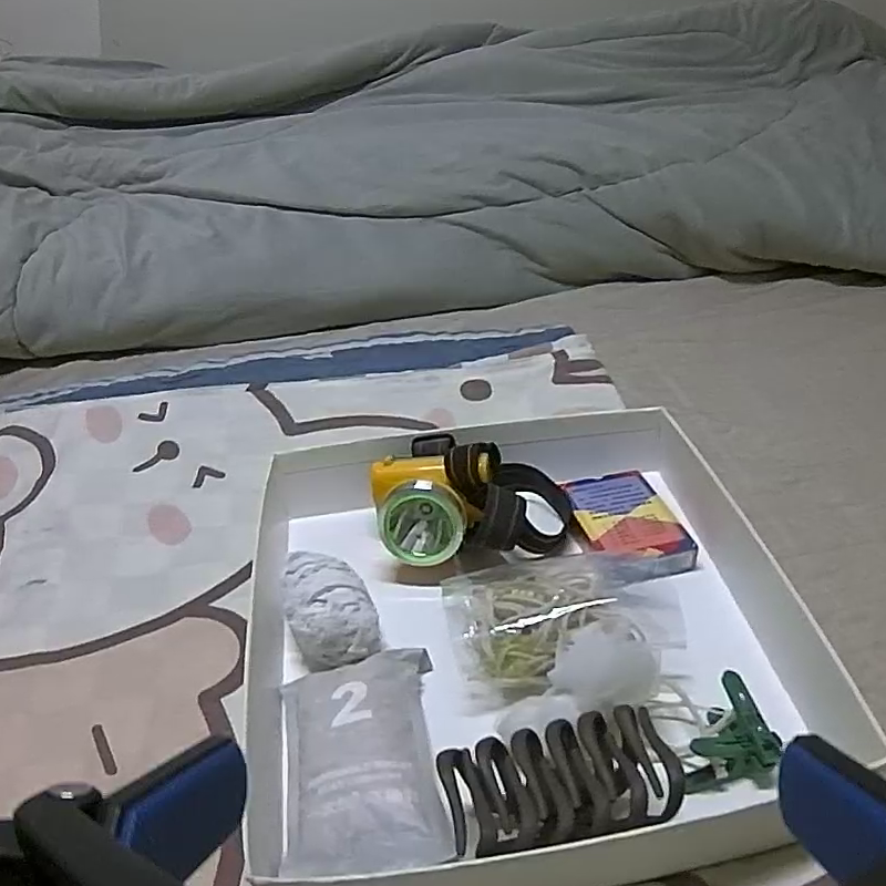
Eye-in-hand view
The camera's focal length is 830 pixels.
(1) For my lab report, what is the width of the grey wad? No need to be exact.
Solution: 5 cm
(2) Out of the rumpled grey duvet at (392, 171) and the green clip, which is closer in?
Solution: the green clip
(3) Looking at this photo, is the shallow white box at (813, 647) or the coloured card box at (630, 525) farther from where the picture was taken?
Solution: the coloured card box
